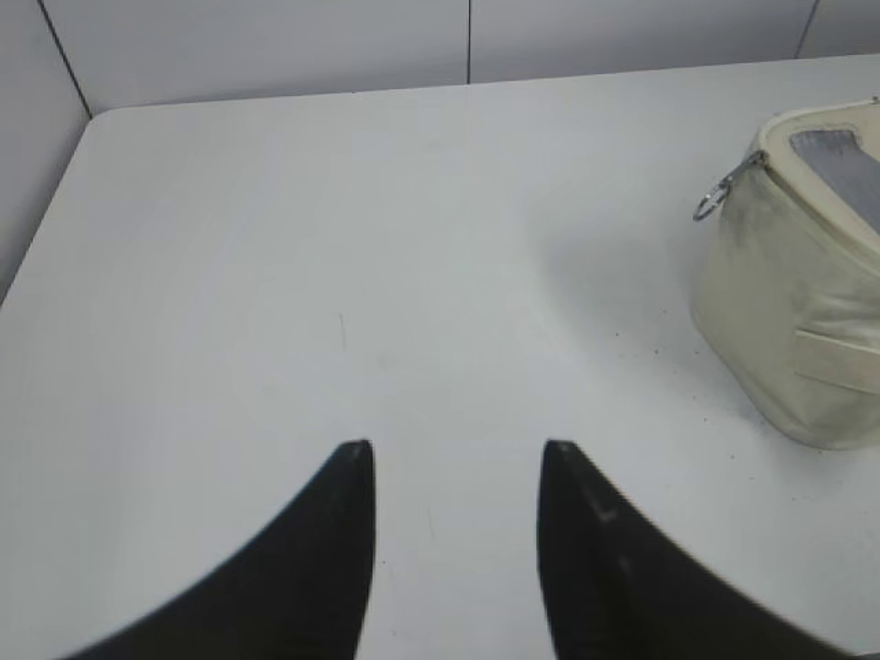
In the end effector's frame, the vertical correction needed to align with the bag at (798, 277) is 1.5 in down.
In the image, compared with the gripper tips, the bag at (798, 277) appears higher.
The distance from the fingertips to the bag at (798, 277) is 11.6 in.
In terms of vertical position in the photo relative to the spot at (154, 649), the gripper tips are further up.
